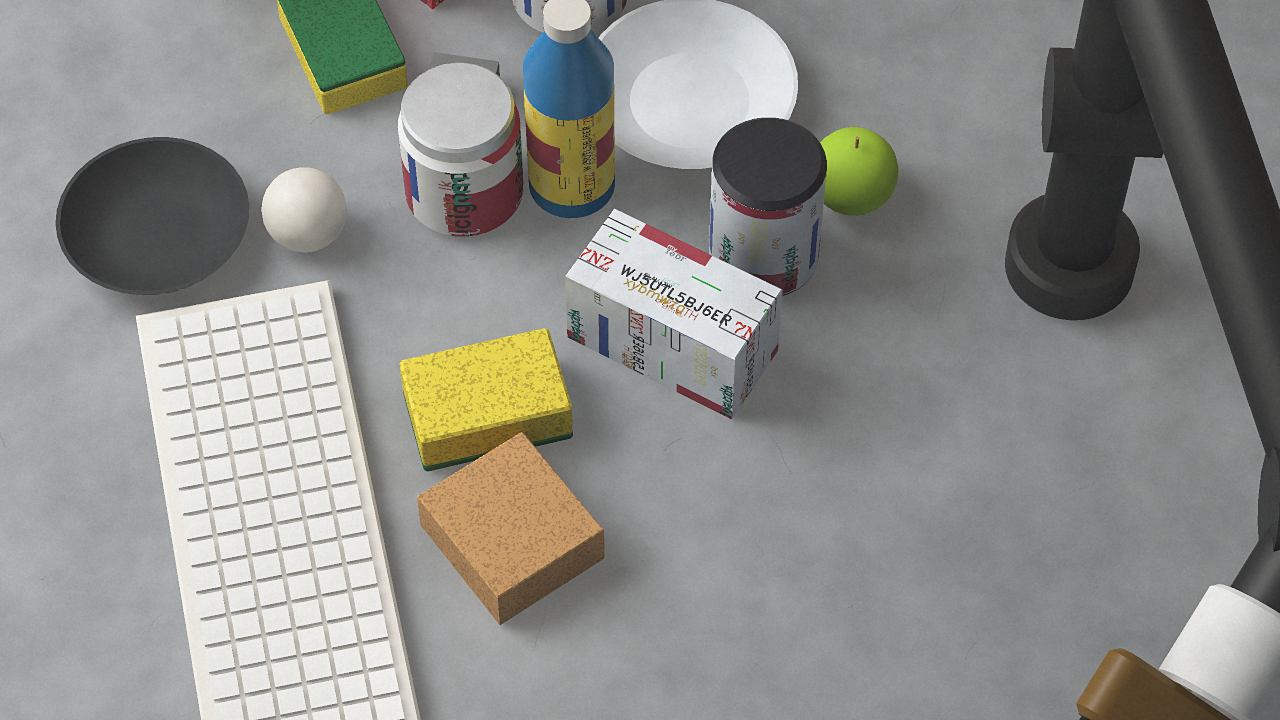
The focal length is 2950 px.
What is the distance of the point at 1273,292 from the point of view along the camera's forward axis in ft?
5.362

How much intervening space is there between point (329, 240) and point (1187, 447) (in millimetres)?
581

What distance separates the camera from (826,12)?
2.105m

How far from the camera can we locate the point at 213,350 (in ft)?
6.345

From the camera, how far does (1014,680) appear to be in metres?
1.822

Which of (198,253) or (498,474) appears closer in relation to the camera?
(498,474)

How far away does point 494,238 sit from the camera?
1.999 metres

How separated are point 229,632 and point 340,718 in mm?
92

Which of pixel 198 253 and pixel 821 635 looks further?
pixel 198 253

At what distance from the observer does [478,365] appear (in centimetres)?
189.9

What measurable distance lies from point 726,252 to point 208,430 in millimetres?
357

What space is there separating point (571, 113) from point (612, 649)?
349 mm

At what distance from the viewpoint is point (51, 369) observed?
1942mm

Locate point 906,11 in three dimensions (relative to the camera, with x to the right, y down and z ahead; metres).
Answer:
(0.190, -0.249, 2.105)

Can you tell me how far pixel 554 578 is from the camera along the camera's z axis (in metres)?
1.841

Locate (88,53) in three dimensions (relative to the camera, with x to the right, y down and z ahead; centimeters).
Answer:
(-38.9, -21.6, 208.3)
